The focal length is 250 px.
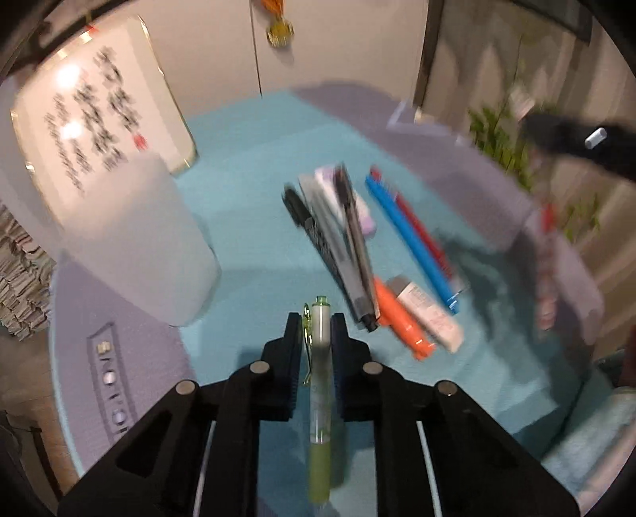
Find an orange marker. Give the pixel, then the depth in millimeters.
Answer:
[402, 322], 137 millimeters

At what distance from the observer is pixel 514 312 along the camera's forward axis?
0.472 ft

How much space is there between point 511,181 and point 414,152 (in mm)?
146

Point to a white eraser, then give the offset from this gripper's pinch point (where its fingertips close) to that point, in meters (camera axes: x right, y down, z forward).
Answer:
(427, 313), offset (0.068, -0.001, 0.009)

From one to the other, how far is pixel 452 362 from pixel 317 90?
1.456 ft

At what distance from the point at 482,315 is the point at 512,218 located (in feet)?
0.437

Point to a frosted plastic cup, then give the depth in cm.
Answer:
(131,238), 7.9 cm

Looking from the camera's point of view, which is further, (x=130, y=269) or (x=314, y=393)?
(x=314, y=393)

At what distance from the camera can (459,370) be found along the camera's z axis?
4.96 inches

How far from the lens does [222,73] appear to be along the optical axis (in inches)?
15.60

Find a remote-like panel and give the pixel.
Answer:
[109, 381]

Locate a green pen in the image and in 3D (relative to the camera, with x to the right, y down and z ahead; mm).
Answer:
(320,381), at (1, 61, 110)

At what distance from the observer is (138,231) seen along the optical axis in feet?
0.267

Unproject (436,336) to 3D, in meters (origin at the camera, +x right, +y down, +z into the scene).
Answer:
(0.073, 0.048, 0.134)

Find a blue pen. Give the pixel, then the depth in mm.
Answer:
[409,242], 176 mm

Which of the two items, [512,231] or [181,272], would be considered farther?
[512,231]

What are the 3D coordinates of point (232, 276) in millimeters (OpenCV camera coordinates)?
(-62, 12, 167)

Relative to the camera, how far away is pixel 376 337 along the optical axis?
142 millimetres

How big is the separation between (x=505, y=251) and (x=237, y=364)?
0.234 m

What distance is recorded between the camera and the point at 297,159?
0.237m

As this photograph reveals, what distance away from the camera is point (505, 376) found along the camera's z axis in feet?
0.389

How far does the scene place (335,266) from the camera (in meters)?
0.162

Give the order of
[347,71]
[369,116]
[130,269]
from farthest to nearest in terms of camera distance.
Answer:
[347,71] → [369,116] → [130,269]
